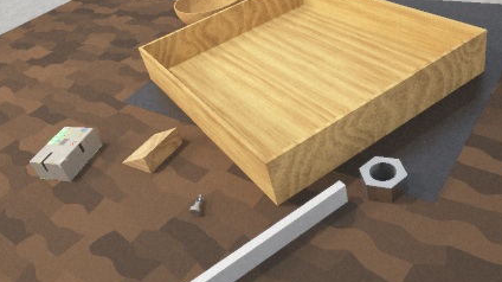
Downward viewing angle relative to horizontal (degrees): 38
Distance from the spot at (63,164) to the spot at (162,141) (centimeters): 12.0
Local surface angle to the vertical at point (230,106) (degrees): 90
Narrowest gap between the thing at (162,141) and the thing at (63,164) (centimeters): 5.1
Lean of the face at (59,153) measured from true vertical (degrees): 89
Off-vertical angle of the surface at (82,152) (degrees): 1
